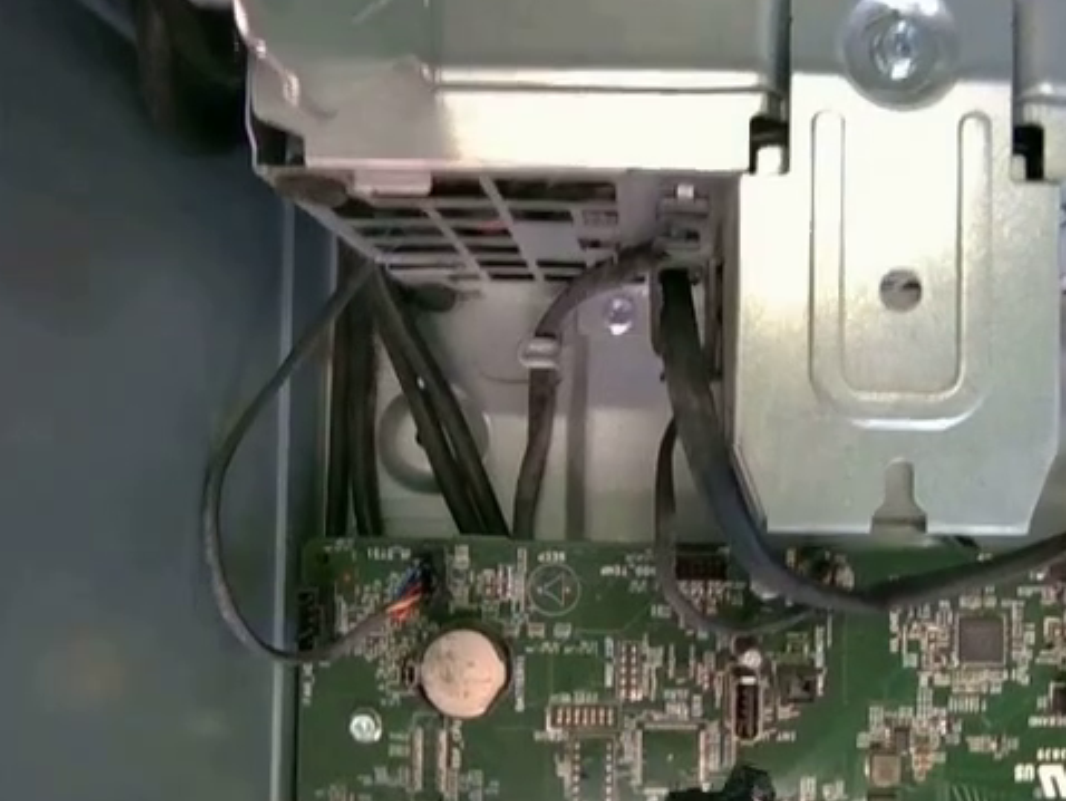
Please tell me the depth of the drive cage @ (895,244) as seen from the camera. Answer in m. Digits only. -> 0.130
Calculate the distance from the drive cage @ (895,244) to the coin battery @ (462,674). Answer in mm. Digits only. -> 136
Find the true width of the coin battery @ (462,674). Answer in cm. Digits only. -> 2.1
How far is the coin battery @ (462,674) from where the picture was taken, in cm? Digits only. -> 20.4
